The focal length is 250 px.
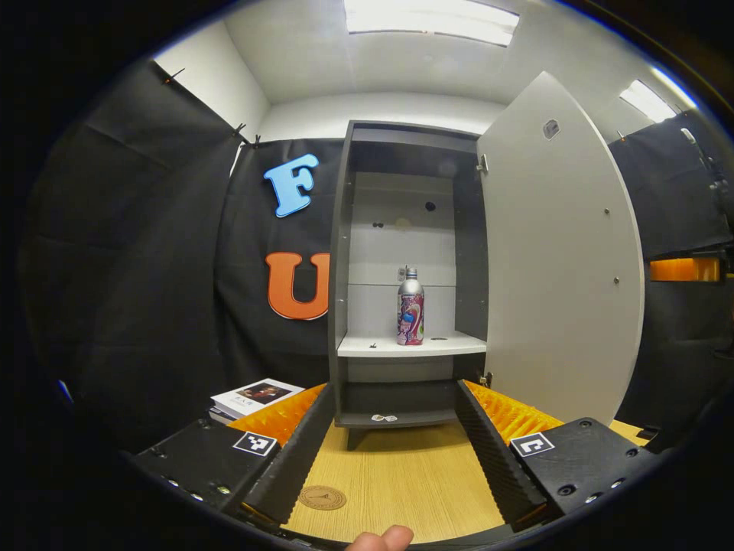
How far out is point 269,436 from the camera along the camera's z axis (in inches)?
3.22

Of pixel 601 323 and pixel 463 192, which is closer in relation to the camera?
pixel 601 323

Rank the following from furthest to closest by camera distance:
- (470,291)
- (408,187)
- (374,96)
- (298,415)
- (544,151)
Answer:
(374,96)
(408,187)
(470,291)
(544,151)
(298,415)

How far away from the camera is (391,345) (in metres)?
0.531

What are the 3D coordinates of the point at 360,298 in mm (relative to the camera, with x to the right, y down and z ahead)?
(-21, 81, 744)

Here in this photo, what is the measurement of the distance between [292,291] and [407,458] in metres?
0.732

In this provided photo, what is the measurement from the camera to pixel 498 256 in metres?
0.447

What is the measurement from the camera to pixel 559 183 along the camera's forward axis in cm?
24.9

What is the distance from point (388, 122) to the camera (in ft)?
1.686

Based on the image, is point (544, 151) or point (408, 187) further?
point (408, 187)

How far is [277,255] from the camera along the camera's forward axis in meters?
0.924

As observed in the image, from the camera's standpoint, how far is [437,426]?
569 mm

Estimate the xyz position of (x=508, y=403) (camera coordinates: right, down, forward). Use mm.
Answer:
(74, 80, 99)

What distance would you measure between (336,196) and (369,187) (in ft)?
1.034

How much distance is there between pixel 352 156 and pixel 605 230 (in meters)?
0.589

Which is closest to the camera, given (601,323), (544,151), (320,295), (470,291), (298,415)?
(298,415)

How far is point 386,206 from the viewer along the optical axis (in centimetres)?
75.9

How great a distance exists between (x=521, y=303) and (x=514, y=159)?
0.314m

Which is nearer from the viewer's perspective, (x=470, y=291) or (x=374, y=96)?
(x=470, y=291)

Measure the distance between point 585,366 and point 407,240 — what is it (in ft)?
2.064

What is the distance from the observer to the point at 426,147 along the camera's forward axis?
0.525 m

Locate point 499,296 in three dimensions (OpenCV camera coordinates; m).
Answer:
(0.268, 0.049, 0.442)

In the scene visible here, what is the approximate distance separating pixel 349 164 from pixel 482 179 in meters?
0.326
